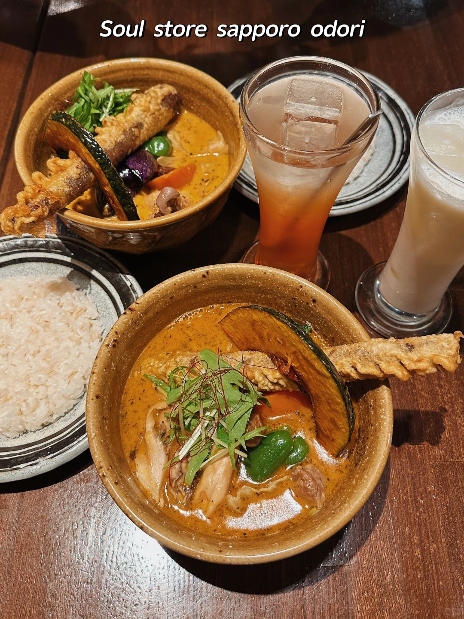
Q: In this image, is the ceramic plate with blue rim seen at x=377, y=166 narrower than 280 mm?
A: yes
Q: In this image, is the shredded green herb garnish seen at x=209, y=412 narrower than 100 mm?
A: yes
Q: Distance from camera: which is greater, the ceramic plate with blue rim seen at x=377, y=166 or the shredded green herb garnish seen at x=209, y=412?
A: the ceramic plate with blue rim
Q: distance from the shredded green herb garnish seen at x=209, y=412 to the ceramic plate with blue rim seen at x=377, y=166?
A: 285 mm
